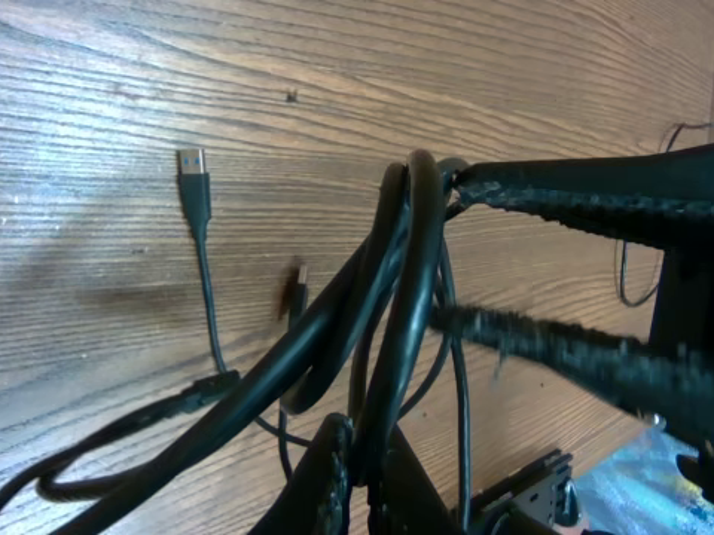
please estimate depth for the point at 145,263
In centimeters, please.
The camera is separated from the point at 145,263 by 25.5 centimeters.
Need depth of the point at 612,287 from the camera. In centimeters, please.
From where the picture was taken, the point at 612,287 is about 59.8 centimeters away.
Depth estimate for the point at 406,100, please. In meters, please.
The estimated depth of the point at 406,100 from the camera is 0.353 meters.
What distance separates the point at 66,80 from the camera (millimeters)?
Looking through the camera, the point at 66,80 is about 224 millimeters away.
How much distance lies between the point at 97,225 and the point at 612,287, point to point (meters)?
The estimated distance from the point at 612,287 to the point at 97,225 is 0.576 meters.
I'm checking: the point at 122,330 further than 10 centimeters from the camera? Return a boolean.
True
